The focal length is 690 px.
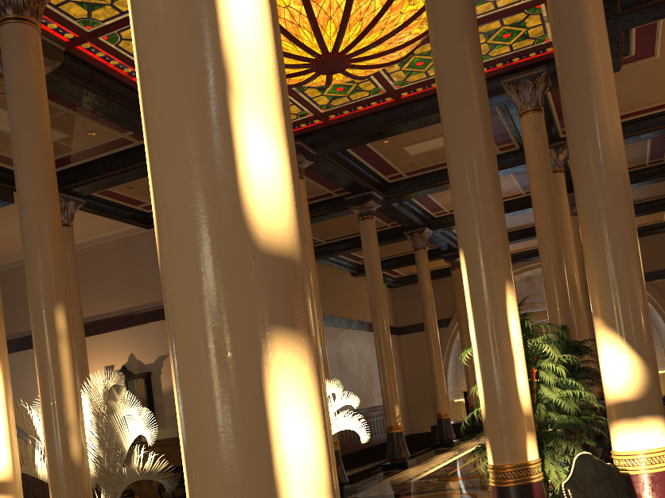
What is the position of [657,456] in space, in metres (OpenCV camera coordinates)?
(2.05, 1.28, 4.08)

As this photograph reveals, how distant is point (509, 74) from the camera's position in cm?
1106

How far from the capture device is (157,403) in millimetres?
15674

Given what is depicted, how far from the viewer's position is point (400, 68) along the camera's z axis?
10.6m

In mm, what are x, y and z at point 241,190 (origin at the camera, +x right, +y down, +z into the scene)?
(-198, -122, 1557)

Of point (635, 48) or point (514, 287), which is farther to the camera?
point (635, 48)

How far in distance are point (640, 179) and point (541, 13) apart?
30.1ft

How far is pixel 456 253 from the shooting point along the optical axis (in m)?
22.3

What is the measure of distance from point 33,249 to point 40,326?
2.28ft

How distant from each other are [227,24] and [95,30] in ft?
25.4

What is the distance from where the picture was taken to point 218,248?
1.52 meters

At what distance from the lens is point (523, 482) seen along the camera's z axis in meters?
4.36

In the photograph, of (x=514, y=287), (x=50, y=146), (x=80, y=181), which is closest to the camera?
(x=514, y=287)

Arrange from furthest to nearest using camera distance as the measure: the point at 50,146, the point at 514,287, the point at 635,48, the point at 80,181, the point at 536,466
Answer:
the point at 80,181 > the point at 635,48 > the point at 50,146 > the point at 514,287 > the point at 536,466

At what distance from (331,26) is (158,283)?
9354mm

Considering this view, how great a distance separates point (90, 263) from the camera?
17.0 m

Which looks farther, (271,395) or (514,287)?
(514,287)

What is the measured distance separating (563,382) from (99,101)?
720cm

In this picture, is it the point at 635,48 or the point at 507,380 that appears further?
the point at 635,48

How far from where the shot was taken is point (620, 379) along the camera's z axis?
4240mm

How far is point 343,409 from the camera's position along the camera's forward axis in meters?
21.1

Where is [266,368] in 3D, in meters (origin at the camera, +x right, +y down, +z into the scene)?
(-0.14, 0.25, 1.47)

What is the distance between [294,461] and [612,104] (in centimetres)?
395
